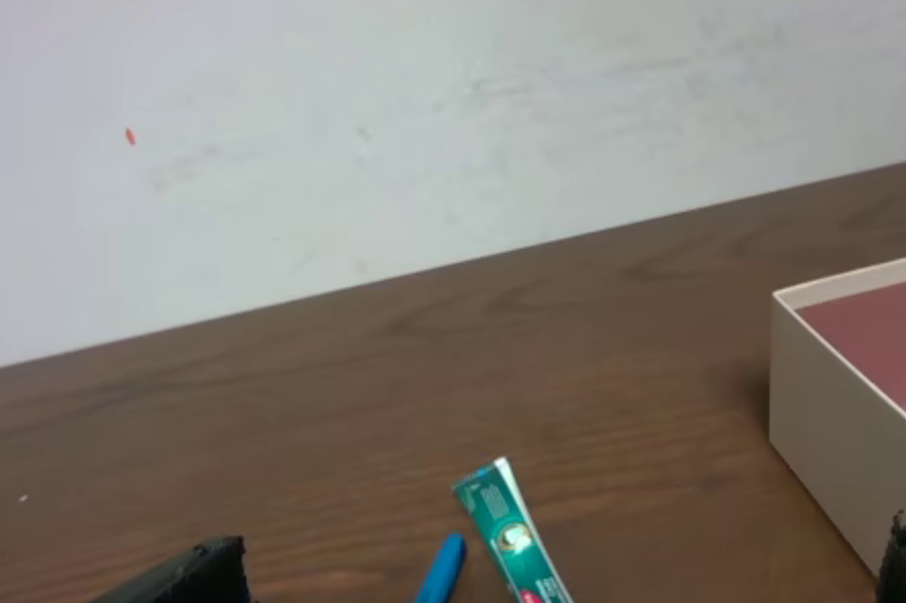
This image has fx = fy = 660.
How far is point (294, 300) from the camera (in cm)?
60.9
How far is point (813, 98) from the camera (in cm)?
61.1
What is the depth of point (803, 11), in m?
0.570
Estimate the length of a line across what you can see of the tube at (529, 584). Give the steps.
Physical span ≈ 2.0 cm
Edges: (512, 593), (556, 571)
Span in pixels = √((556 − 512)² + (593 − 571)²) = 49 px
